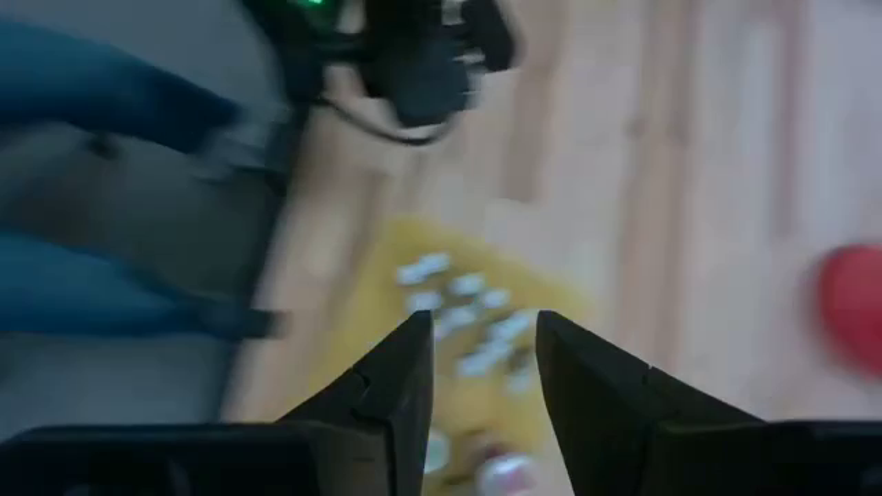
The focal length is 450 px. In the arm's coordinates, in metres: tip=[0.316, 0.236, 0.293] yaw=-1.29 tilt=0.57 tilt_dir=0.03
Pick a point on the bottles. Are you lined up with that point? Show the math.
Bottles: at (465, 284)
Going straight down, the gripper lands at: (400, 332)
Gap right in the image ≈ 0.060 m
Gap up in the image ≈ 0.045 m
Image right, in the arm's axes = (cos(yaw), sin(yaw)) = (cos(-1.29), sin(-1.29)) = (0.277, -0.961)
Image up, in the arm's axes = (-sin(yaw), cos(yaw)) = (0.961, 0.277)
Move = gap right · image right + gap up · image up = 0.060 · (0.277, -0.961) + 0.045 · (0.961, 0.277) = (0.060, -0.045) m
Goal = tip + move = (0.316, 0.236) + (0.060, -0.045) = (0.376, 0.191) m
Length of the move = √(0.060² + (-0.045)²) = 0.075 m
Lined up (within 0.02 m)? 0.075 ≥ 0.02, so no
